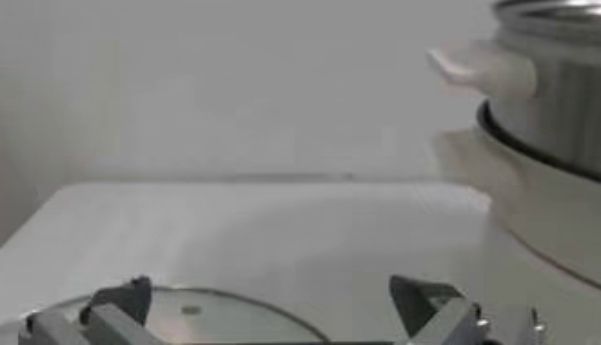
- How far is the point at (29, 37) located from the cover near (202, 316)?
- About 0.405 m
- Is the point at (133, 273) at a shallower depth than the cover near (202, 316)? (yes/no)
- No
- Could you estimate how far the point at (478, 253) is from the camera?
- About 0.543 m
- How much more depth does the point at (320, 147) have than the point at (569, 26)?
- About 0.400 m
